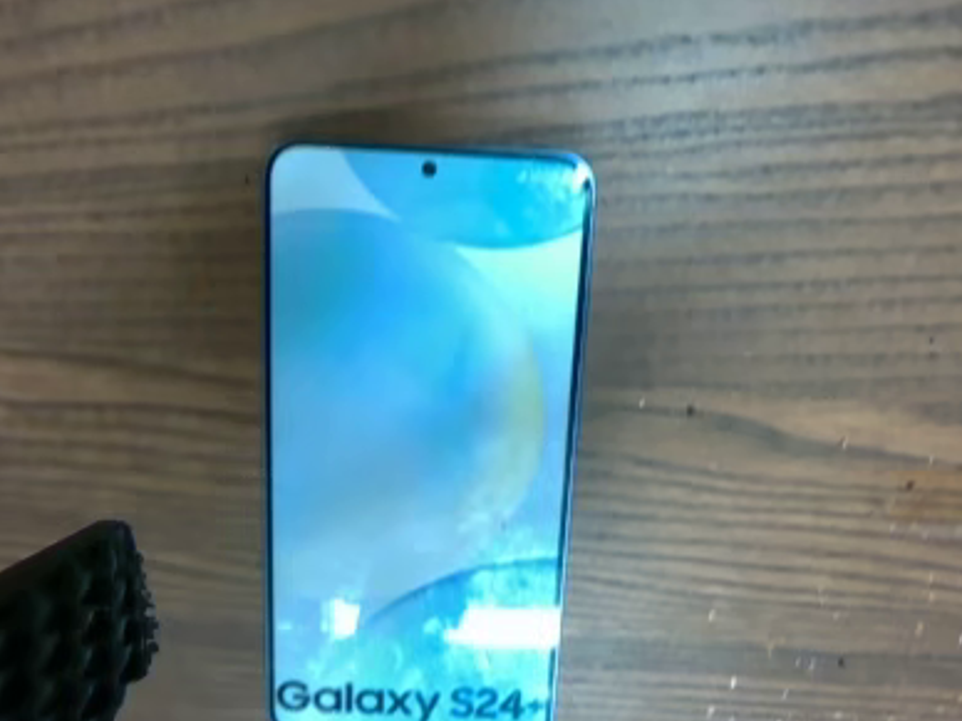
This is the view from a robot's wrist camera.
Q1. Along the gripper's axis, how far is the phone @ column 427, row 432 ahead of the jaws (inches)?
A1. 3.5 in

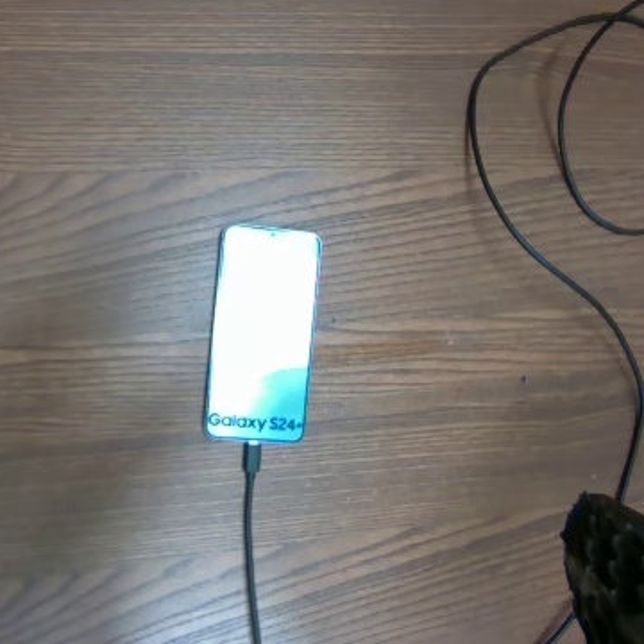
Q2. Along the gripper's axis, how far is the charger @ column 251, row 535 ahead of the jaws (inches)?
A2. 9.8 in

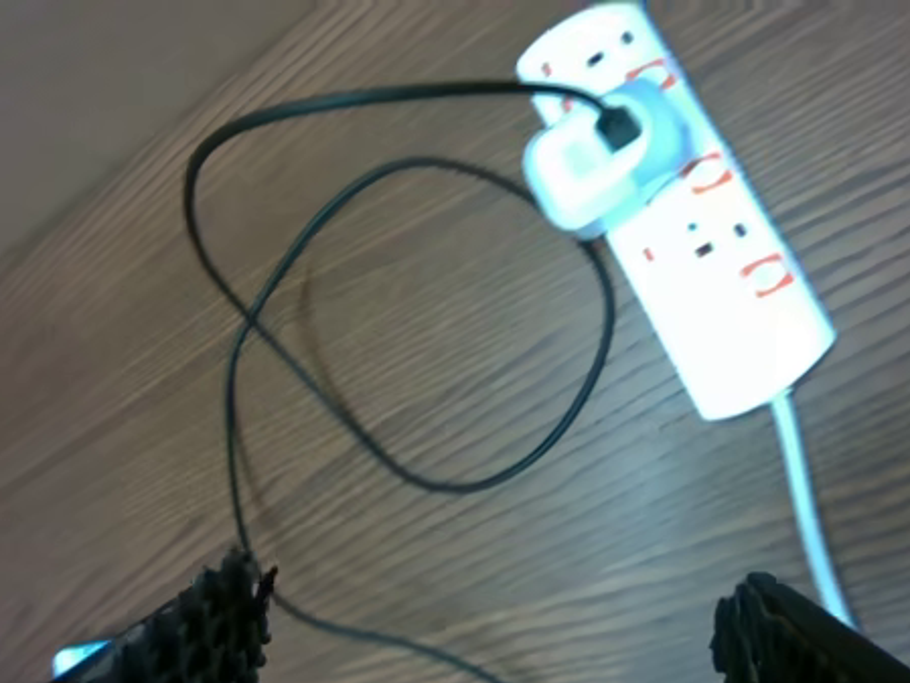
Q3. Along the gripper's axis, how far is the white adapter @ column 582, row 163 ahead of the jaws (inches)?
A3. 8.9 in

